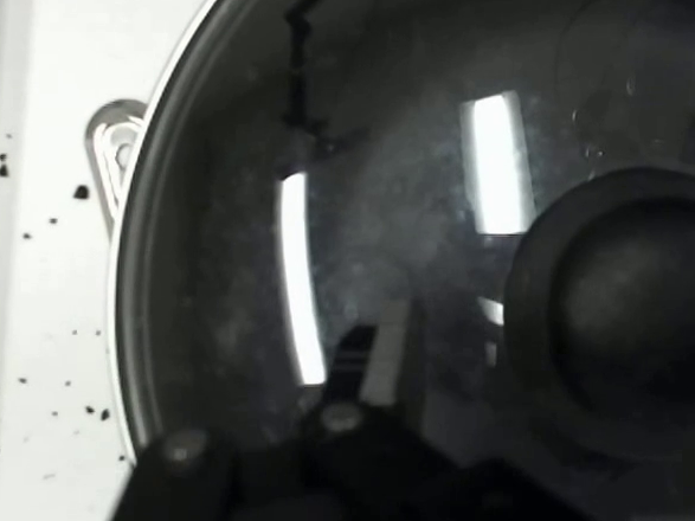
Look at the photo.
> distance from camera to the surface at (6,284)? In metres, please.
0.36 metres.
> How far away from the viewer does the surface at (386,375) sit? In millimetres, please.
Somewhere near 130 millimetres.
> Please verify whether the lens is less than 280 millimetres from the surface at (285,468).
yes
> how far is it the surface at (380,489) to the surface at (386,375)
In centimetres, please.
~3 centimetres
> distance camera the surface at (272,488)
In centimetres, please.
Its depth is about 11 centimetres.
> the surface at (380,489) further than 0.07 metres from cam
yes
